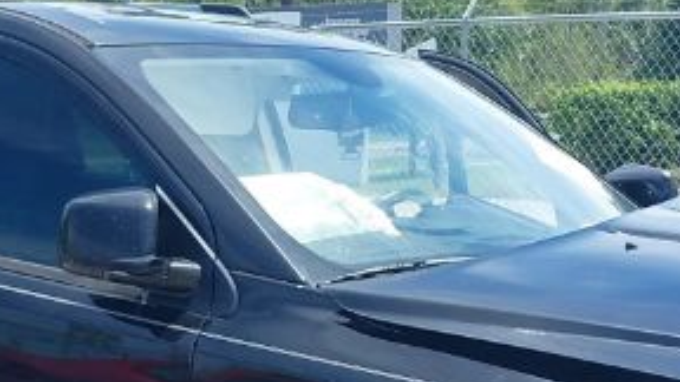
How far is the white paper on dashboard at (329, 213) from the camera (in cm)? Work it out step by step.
Endpoints: (240, 178), (399, 234)
Physical span ≈ 39.9 cm
Span in the image = √((399 − 240)² + (234 − 178)²) = 169 px
Focal length ≈ 1630 px
Distance = focal length × physical span ÷ span in the image = 1630 × 39.9 ÷ 169 = 384.8 cm
